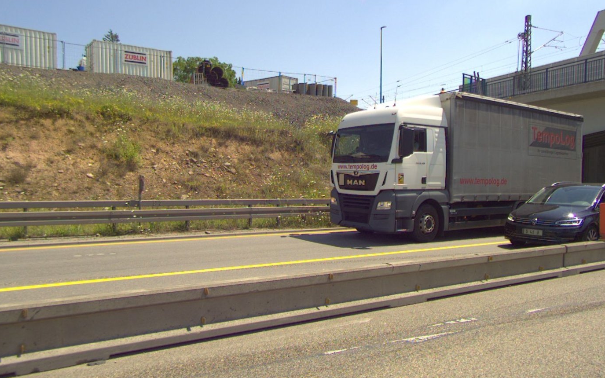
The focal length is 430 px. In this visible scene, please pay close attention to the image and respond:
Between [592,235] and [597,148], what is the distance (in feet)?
116

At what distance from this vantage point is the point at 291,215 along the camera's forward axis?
46.5 feet

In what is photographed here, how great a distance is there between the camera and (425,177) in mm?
11636

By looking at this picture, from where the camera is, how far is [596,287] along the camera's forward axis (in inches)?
270

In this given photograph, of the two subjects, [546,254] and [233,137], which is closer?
[546,254]

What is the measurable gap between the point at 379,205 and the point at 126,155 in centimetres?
993

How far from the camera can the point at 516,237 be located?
12.1 meters

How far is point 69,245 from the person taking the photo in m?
8.91

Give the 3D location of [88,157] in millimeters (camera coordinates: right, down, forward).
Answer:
(-7979, -1123, 15529)

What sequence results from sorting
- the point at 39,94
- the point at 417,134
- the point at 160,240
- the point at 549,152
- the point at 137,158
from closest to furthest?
the point at 160,240
the point at 417,134
the point at 549,152
the point at 137,158
the point at 39,94

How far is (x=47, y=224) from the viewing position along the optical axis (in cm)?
1047

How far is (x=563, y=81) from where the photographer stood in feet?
82.8

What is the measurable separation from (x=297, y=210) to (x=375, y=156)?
3.34 meters

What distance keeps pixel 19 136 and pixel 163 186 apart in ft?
18.1

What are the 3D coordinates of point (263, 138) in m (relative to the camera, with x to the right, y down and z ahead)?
(-1.90, -2.35, 20.88)

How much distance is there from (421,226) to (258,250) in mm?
4907

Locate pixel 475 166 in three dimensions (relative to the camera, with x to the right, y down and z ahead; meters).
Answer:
(4.88, -0.60, 12.77)

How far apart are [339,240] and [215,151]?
9.69 meters

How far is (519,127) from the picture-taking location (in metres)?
14.1

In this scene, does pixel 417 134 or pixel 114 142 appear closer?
pixel 417 134

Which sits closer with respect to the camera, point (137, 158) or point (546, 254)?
point (546, 254)

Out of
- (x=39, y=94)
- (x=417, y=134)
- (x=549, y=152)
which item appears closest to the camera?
(x=417, y=134)

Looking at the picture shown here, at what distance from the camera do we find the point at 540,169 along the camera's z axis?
15113mm
